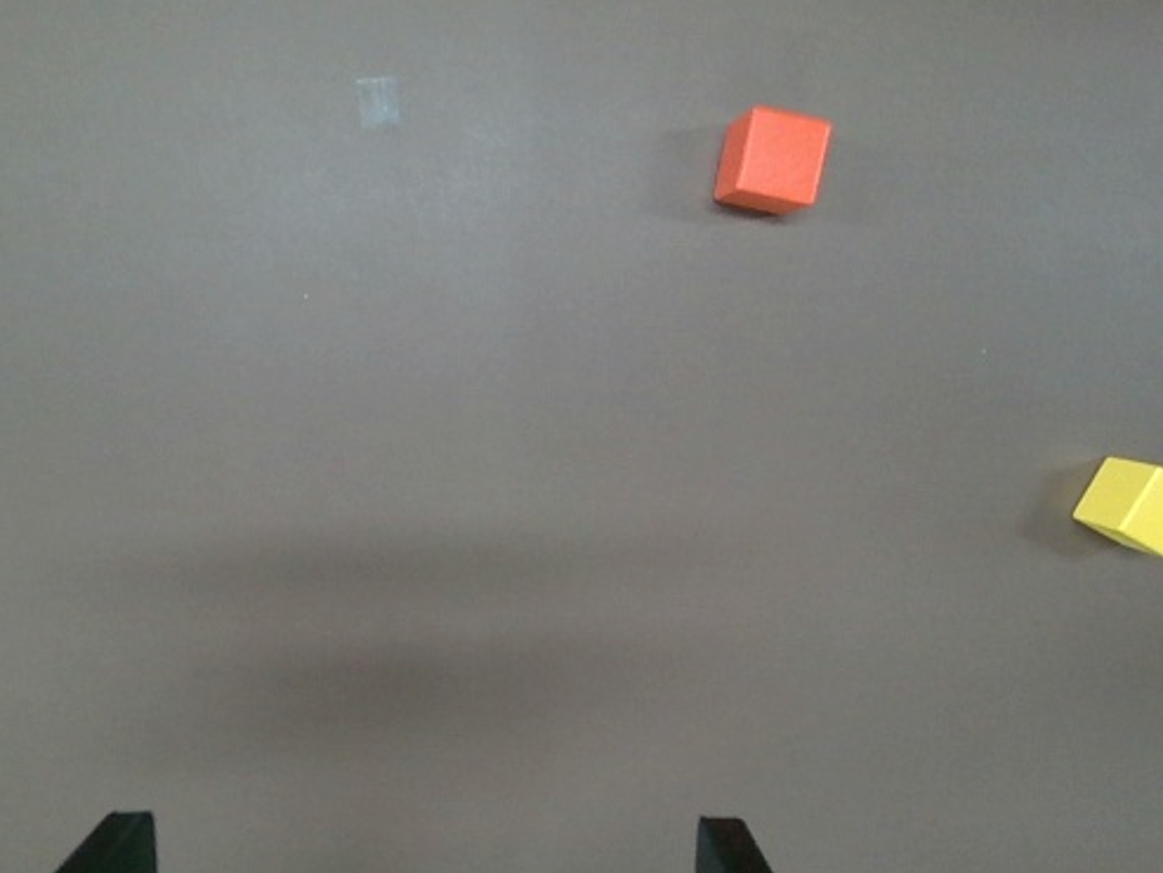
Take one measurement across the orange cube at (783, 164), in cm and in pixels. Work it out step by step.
True size ≈ 6.3 cm
Edges: (721, 152), (823, 172)
Size in the image = √((823 − 721)² + (172 − 152)²) = 104 px
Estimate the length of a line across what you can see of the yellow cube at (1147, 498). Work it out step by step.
True size ≈ 5.8 cm
Edges: (1123, 547), (1162, 469)
Size in the image = √((1162 − 1123)² + (547 − 469)²) = 87 px
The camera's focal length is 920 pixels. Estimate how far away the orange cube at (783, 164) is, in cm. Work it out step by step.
Distance from the camera = focal length × true size ÷ size in the image = 920 × 6.3 ÷ 104 = 55.7 cm
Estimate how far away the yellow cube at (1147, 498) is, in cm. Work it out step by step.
Distance from the camera = focal length × true size ÷ size in the image = 920 × 5.8 ÷ 87 = 61.3 cm
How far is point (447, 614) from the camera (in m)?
0.63
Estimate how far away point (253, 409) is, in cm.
59.6
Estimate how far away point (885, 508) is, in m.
0.64
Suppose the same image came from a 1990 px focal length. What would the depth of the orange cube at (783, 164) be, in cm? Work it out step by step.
Distance from the camera = focal length × true size ÷ size in the image = 1990 × 6.3 ÷ 104 = 120.5 cm
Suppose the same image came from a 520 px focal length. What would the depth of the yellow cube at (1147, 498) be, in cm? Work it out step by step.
Distance from the camera = focal length × true size ÷ size in the image = 520 × 5.8 ÷ 87 = 34.7 cm
